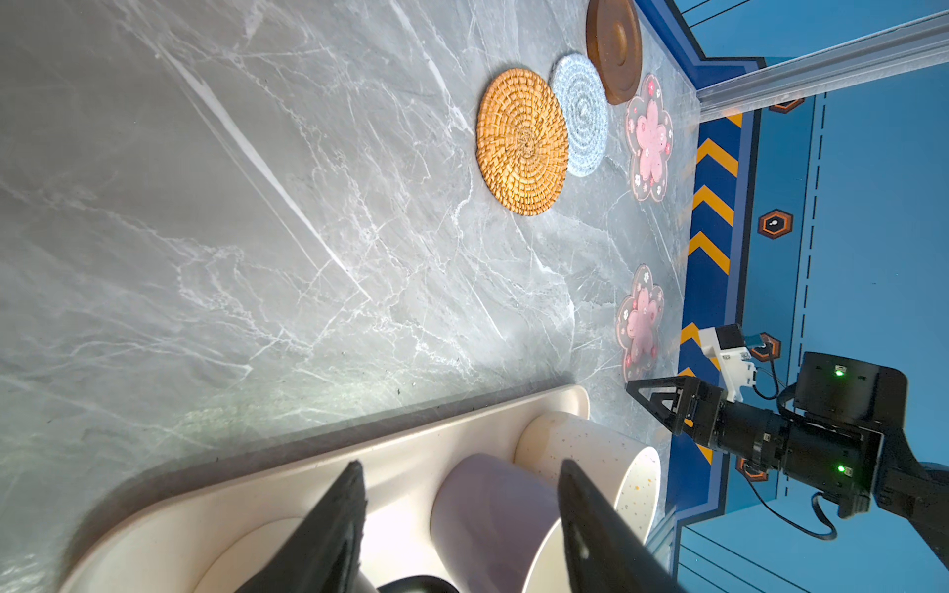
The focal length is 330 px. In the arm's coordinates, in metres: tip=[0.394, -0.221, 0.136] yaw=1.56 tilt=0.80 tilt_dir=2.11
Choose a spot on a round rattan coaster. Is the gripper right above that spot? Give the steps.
Round rattan coaster: at (522, 124)
Going straight down, the gripper lands at: (314, 376)
Error right in the image ≈ 0.163 m
Error up in the image ≈ 0.163 m
Image right, in the arm's axes = (cos(yaw), sin(yaw)) = (cos(1.56), sin(1.56)) = (0.011, 1.000)
Image up, in the arm's axes = (-sin(yaw), cos(yaw)) = (-1.000, 0.011)
Move = error right × image right + error up × image up = 0.163 × (0.011, 1.000) + 0.163 × (-1.000, 0.011) = (-0.161, 0.165) m
New position = tip + move = (0.394, -0.221) + (-0.161, 0.165) = (0.233, -0.056) m
Length of the move = √((-0.161)² + 0.165²) = 0.231 m
Lined up (within 0.02 m)? 0.231 ≥ 0.02, so no
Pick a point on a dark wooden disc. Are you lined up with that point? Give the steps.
Dark wooden disc: at (614, 38)
Going straight down, the gripper lands at: (314, 376)
Error right in the image ≈ 0.315 m
Error up in the image ≈ 0.283 m
Image right, in the arm's axes = (cos(yaw), sin(yaw)) = (cos(1.56), sin(1.56)) = (0.011, 1.000)
Image up, in the arm's axes = (-sin(yaw), cos(yaw)) = (-1.000, 0.011)
Move = error right × image right + error up × image up = 0.315 × (0.011, 1.000) + 0.283 × (-1.000, 0.011) = (-0.280, 0.318) m
New position = tip + move = (0.394, -0.221) + (-0.280, 0.318) = (0.114, 0.097) m
Length of the move = √((-0.280)² + 0.318²) = 0.424 m
Lined up (within 0.02 m)? 0.424 ≥ 0.02, so no
